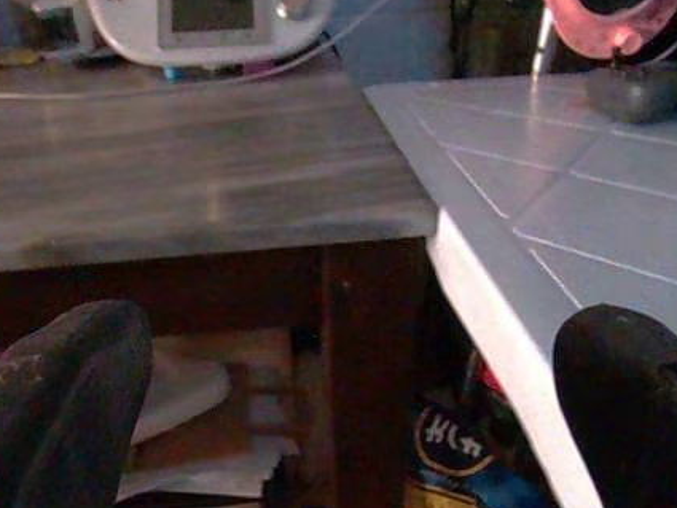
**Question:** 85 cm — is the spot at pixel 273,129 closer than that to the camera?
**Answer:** yep

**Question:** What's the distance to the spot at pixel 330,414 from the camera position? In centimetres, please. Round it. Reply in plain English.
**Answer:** Approximately 48 cm.

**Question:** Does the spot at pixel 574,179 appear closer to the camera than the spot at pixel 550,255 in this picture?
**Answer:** nope

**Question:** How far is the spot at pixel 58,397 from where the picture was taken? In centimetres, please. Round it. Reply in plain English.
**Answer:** Close to 7 cm.

